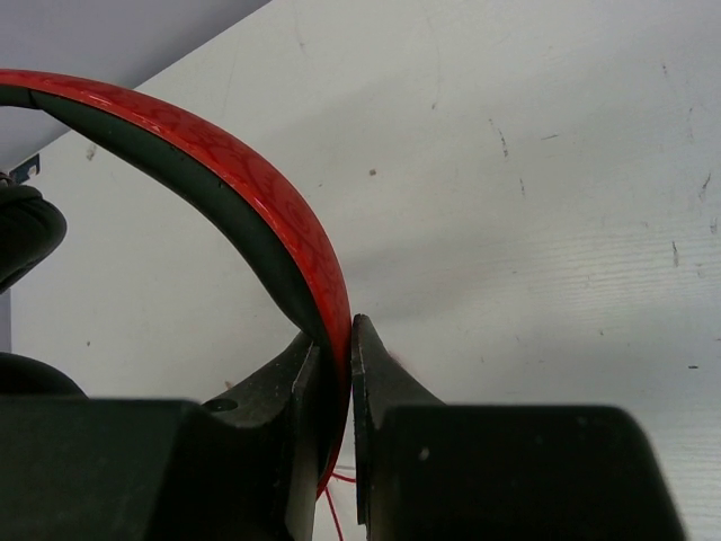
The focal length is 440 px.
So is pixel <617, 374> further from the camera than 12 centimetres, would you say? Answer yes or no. Yes.
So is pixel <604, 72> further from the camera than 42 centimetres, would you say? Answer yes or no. No.
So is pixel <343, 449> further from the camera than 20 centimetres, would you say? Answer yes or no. Yes.
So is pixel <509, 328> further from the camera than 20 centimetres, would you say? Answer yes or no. Yes.
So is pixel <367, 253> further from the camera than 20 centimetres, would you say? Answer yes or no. Yes.
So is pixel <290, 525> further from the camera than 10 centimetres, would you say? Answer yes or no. No.
